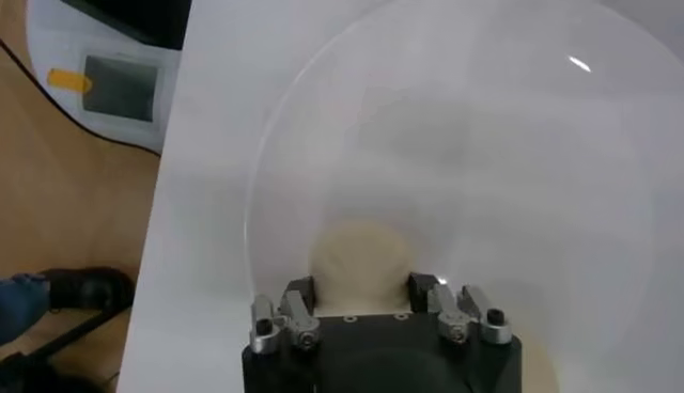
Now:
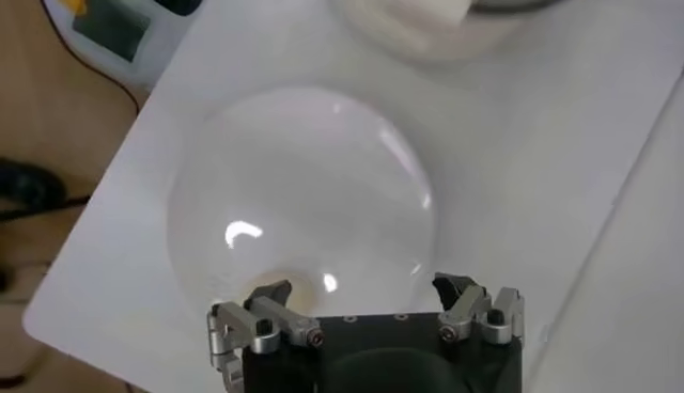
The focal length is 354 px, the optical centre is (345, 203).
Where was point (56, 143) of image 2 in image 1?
[108, 238]
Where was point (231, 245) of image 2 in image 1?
hidden
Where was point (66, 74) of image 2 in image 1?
[97, 163]
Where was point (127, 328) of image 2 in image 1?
out of view
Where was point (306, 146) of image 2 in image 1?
[442, 102]
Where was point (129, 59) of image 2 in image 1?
[149, 119]
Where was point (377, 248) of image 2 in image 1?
[622, 234]
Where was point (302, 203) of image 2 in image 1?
[467, 199]
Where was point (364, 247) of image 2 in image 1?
[598, 239]
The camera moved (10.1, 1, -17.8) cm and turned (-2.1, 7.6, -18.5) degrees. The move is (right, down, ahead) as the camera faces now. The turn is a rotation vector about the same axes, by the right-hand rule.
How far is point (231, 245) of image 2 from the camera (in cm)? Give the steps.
In image 1: hidden, so can't triangulate
Depth by eye ≈ 42.1 cm
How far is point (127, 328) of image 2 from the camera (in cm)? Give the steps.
In image 1: out of view, so can't triangulate
Depth by eye ≈ 41.2 cm
